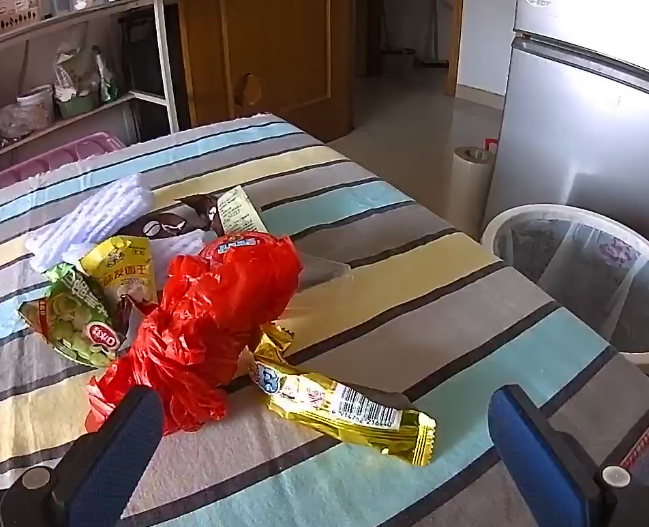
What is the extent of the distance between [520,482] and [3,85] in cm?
156.3

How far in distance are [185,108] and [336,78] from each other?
2.328 feet

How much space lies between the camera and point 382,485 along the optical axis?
0.163 m

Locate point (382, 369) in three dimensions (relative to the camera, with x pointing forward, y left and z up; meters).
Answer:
(0.215, -0.031, -0.056)

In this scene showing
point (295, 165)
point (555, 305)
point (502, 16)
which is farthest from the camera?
point (502, 16)

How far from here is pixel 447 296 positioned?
26.0cm

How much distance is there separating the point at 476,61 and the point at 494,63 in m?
0.128

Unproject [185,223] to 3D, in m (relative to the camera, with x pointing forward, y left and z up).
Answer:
(0.310, 0.107, 0.031)

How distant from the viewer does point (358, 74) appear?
2.935m

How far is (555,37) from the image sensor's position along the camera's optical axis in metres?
0.645

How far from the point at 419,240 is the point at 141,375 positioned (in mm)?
222

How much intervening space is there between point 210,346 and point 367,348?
9.3 centimetres

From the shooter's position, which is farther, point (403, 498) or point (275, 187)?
point (275, 187)

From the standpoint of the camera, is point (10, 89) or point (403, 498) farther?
point (10, 89)

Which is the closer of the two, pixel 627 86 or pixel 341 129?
pixel 627 86

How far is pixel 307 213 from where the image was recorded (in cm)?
34.2

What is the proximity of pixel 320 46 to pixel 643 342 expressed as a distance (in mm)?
1556

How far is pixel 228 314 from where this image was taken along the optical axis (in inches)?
6.83

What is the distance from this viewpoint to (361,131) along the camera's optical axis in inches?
76.53

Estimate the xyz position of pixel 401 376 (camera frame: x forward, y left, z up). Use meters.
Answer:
(0.211, -0.040, -0.059)

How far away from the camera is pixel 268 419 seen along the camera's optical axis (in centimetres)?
19.2

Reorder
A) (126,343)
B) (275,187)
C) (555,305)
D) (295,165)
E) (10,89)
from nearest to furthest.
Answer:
(126,343)
(555,305)
(275,187)
(295,165)
(10,89)

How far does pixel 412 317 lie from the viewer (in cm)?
24.5
